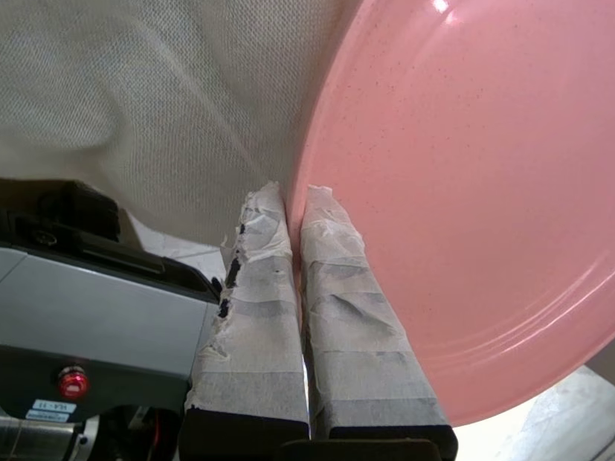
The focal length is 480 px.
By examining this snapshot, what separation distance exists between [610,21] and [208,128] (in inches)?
5.64

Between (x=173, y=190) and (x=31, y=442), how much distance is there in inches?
18.57

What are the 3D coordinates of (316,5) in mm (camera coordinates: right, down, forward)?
(2, -58, 125)

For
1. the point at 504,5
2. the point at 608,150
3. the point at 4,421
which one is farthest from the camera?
the point at 4,421

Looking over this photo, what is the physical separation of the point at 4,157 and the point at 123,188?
0.04 metres

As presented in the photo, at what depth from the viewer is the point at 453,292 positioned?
19.8cm

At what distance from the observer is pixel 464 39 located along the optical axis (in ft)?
0.51

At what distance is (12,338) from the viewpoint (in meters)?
0.38

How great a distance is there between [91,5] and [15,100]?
35 millimetres

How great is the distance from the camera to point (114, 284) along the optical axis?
404mm

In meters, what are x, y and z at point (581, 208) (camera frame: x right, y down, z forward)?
(0.112, -0.009, 0.212)

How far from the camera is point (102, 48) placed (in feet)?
0.38

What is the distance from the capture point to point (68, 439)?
1.657 ft

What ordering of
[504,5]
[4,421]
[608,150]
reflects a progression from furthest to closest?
[4,421], [608,150], [504,5]

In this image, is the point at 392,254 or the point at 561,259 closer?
the point at 392,254

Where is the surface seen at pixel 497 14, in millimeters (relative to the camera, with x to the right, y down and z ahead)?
(58, -67, 156)

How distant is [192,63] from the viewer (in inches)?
4.96

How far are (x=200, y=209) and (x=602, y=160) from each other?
0.16 meters

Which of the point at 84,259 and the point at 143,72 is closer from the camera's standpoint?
the point at 143,72

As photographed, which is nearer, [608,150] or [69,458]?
[608,150]

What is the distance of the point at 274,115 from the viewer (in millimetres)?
138

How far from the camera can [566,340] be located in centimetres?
21.8

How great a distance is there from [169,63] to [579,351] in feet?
0.67
